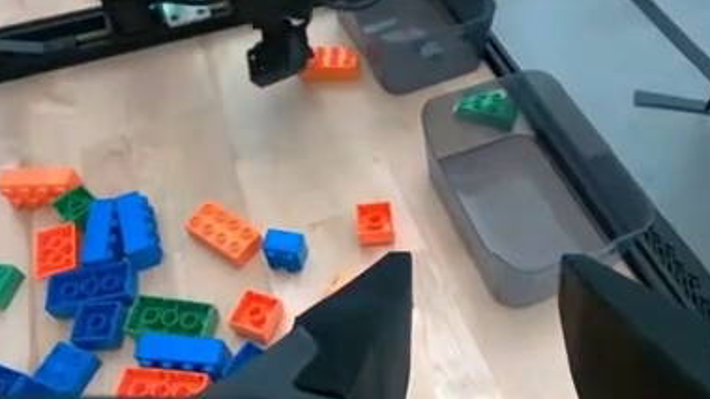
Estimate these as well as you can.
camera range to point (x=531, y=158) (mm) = 606
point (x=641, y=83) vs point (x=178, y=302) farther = point (x=641, y=83)
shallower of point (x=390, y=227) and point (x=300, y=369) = point (x=300, y=369)
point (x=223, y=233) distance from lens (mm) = 555
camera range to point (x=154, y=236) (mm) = 564
